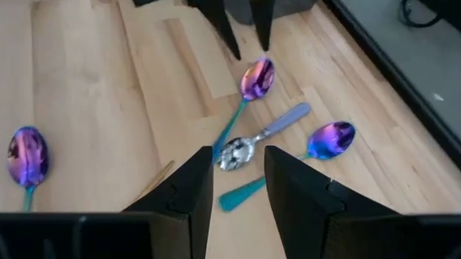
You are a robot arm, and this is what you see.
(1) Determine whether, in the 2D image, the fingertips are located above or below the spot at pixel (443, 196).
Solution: In the 2D image, the fingertips are above the spot at pixel (443, 196).
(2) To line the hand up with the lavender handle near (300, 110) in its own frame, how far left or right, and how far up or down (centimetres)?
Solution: To line the gripper up with the lavender handle near (300, 110) in its own frame, it should move 10.9 cm to the right and 8.6 cm down.
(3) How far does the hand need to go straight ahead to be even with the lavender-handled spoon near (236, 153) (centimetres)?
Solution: The lavender-handled spoon near (236, 153) is 20.7 cm ahead.
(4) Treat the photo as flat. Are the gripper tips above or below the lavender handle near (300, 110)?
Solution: The gripper tips appear below the lavender handle near (300, 110) in the photo.
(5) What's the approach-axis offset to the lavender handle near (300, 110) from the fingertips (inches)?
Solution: About 10.7 in along the axis.
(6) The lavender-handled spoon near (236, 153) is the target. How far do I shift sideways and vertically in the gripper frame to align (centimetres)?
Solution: Move 1.4 cm to the right and 11.9 cm down.
